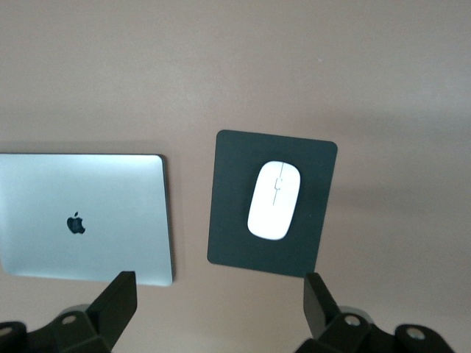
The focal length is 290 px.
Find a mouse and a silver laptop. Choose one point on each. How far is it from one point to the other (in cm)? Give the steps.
Mouse: at (278, 180), depth ≈ 37.8 cm
Silver laptop: at (84, 216), depth ≈ 44.1 cm
Difference across the image ≈ 29.8 cm
Depth difference = 44.1 - 37.8 = 6.3 cm
Straight-line distance = sqrt(difference across the image^2 + depth difference^2) = sqrt(29.8^2 + 6.3^2) = 30.5 cm
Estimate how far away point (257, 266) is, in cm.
43.8
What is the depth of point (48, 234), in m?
0.458
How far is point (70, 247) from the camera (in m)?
0.459
